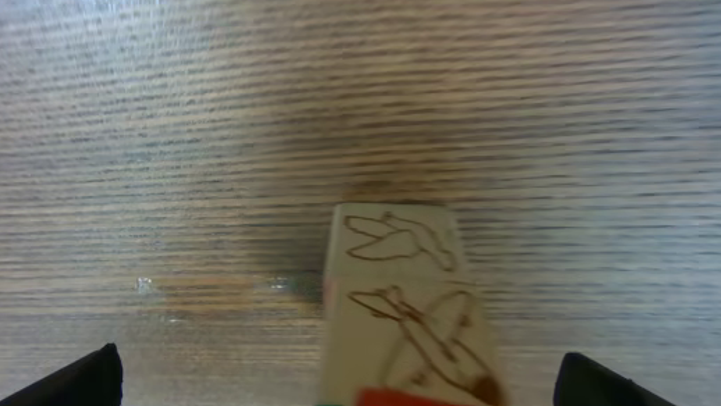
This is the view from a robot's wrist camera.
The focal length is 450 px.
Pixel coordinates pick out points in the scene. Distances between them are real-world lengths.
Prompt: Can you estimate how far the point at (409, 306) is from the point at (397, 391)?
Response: 1.9 centimetres

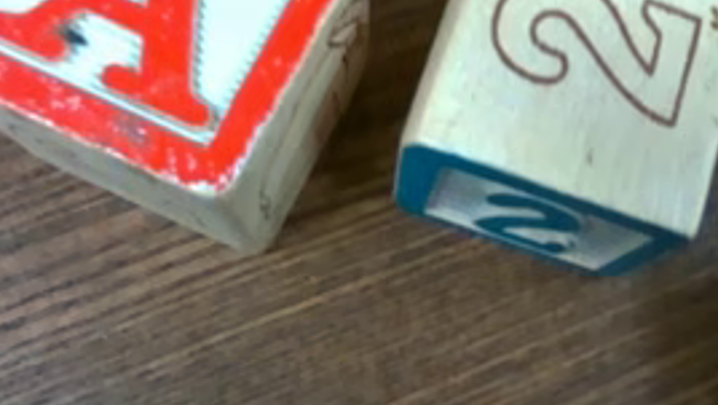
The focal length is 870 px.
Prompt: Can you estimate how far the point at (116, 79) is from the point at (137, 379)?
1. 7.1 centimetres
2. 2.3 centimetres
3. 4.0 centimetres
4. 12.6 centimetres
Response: 3

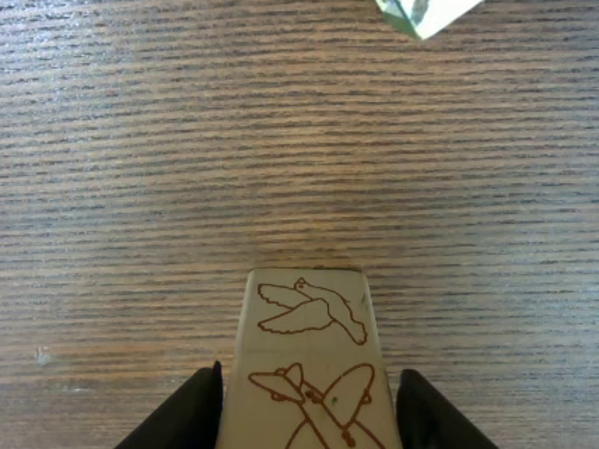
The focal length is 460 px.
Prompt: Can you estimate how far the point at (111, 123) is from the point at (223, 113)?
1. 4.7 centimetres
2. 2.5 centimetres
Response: 2

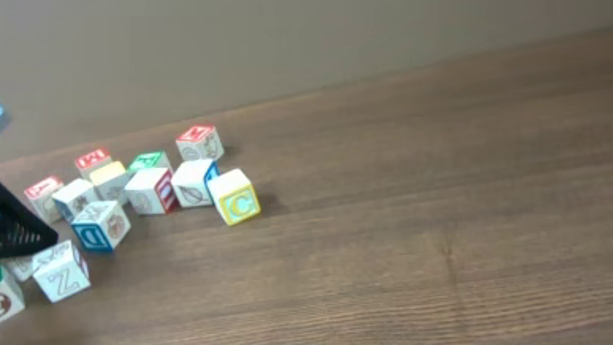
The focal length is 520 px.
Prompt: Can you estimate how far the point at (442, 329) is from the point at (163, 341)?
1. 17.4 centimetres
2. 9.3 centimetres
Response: 1

